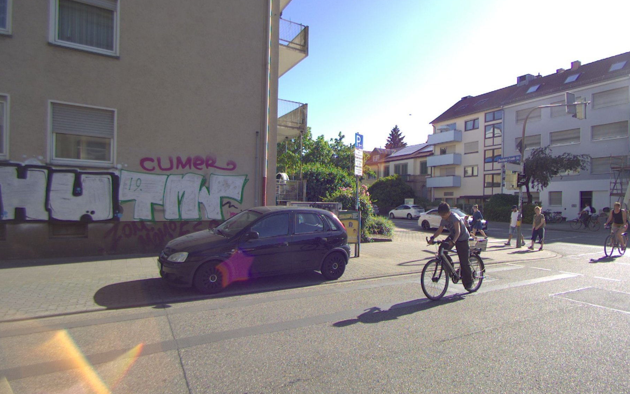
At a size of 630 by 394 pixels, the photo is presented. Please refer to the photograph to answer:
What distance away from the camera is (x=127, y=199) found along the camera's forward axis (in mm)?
9134

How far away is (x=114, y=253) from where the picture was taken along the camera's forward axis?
896 centimetres

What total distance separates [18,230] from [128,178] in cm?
252

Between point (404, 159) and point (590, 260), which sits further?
point (404, 159)

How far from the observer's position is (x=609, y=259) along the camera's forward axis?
977cm

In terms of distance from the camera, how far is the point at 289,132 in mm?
13481

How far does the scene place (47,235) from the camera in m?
8.42

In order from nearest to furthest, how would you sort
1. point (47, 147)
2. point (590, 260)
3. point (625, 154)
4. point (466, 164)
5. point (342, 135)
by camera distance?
1. point (47, 147)
2. point (590, 260)
3. point (625, 154)
4. point (466, 164)
5. point (342, 135)

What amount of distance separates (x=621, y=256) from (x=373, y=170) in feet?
158

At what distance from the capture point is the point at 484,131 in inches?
1604

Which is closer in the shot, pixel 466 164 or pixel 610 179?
pixel 610 179

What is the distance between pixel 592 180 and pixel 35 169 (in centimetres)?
3861

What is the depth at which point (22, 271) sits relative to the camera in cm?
675

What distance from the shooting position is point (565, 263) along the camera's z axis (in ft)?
29.9

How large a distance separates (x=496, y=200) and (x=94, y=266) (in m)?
32.3

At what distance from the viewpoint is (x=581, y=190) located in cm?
3160

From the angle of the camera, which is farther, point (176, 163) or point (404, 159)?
point (404, 159)

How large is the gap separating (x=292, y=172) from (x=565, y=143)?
1223 inches

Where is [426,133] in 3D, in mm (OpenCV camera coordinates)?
(14901, -8068, 45969)

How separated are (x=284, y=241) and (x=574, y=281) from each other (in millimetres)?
5952

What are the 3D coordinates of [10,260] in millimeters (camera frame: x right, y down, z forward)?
(-6803, 1351, 7786)

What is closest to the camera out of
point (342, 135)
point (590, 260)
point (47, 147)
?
point (47, 147)

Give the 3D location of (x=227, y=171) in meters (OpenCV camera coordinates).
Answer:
(-2.63, -0.73, 10.42)
